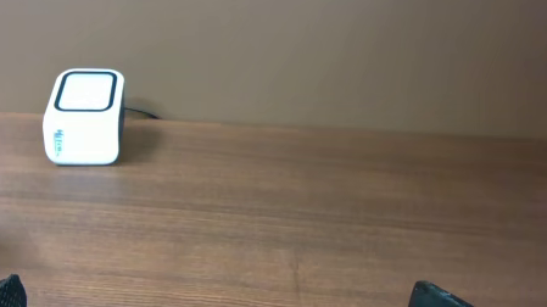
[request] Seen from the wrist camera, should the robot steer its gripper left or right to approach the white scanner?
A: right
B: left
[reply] B: left
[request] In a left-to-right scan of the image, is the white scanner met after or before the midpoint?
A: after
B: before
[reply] B: before
